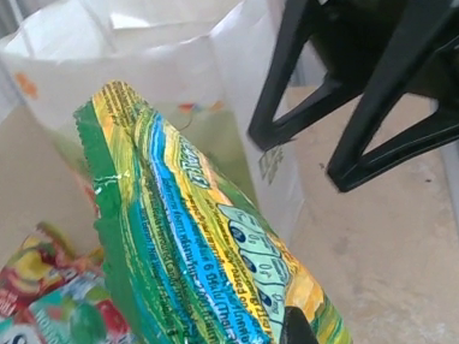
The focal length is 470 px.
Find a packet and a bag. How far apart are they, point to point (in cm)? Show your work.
Packet: at (202, 279), depth: about 7.8 cm
Bag: at (189, 25), depth: about 48.1 cm
Difference in the image plane: about 18.0 cm
Depth difference = 48.1 - 7.8 = 40.3 cm
Straight-line distance = sqrt(difference in the image plane^2 + depth difference^2) = sqrt(18.0^2 + 40.3^2) = 44.1 cm
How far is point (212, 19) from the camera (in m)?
0.471
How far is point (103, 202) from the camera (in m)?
0.091
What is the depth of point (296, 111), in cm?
23.8
